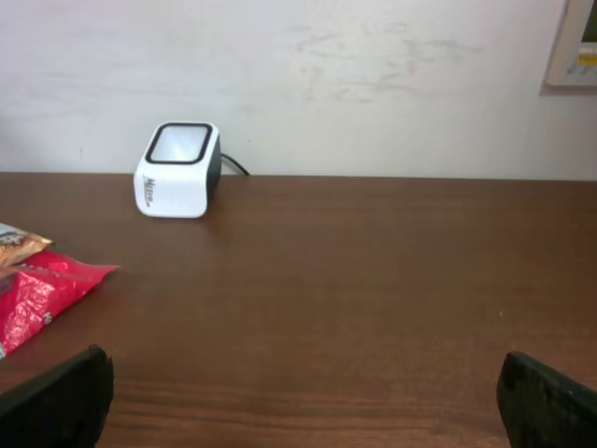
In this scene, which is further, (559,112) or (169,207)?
(559,112)

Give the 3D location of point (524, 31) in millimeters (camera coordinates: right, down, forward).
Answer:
(300, -255, 527)

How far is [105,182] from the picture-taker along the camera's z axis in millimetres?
609

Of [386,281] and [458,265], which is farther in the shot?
[458,265]

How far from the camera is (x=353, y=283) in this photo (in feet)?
1.304

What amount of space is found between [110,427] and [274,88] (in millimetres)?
458

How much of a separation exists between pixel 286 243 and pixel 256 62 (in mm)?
267

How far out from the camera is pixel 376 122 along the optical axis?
59.3 cm

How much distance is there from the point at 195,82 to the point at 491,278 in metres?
0.458

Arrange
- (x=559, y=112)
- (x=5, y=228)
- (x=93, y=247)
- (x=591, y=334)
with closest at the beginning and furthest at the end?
(x=591, y=334) < (x=5, y=228) < (x=93, y=247) < (x=559, y=112)

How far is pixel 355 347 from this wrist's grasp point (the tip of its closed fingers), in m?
0.242

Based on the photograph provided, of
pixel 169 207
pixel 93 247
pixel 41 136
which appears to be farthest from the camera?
pixel 41 136

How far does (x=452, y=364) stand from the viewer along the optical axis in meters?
0.309

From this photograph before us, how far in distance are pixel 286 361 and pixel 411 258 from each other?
19.3 centimetres

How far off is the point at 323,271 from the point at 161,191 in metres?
0.226

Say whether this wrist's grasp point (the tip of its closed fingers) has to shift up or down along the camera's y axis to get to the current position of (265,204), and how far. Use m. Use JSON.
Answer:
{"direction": "up", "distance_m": 0.060}

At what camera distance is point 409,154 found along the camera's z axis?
0.617m

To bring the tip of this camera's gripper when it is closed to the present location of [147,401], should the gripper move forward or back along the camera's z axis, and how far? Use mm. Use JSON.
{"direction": "forward", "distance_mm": 185}

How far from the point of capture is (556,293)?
1.258ft

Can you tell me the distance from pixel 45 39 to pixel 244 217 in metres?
0.372

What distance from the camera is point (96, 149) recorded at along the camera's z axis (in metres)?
0.628

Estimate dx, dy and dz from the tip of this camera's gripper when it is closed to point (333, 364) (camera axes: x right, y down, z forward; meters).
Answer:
(0.026, 0.073, 0.214)

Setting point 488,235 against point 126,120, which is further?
point 126,120

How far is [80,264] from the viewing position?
0.382 metres

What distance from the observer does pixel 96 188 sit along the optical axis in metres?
0.587

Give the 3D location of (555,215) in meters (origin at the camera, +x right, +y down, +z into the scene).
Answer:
(0.337, -0.011, 0.521)

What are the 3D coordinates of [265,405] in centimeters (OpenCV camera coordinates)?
(-2.3, 12.5, 27.8)
